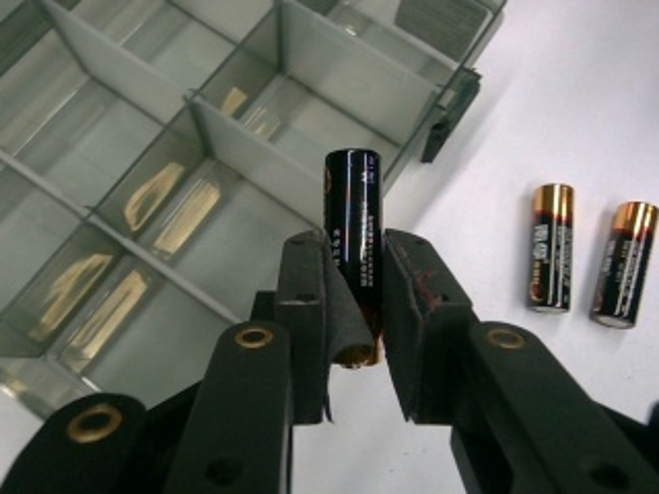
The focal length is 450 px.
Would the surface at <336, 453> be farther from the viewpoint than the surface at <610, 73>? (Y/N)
N

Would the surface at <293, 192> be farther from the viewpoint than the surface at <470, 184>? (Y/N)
N

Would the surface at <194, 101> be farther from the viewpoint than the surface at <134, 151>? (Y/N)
N

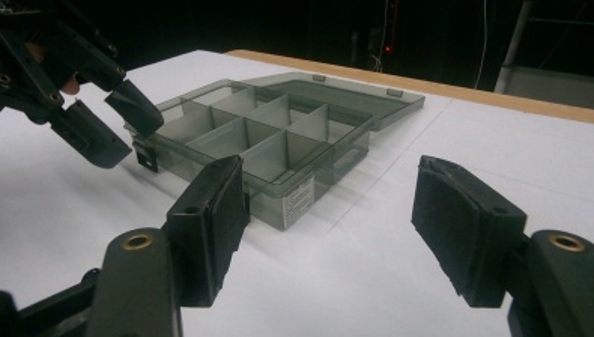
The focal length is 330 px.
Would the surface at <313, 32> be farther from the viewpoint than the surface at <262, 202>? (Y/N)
Y

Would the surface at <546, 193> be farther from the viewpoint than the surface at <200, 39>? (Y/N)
N

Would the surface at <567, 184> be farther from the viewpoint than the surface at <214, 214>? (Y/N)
Y

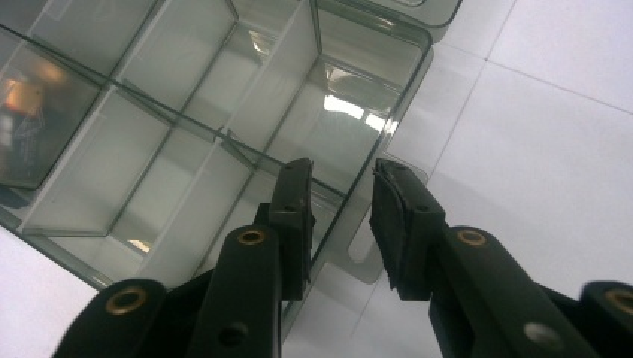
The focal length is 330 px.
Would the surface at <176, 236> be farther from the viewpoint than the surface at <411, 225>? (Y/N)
Y

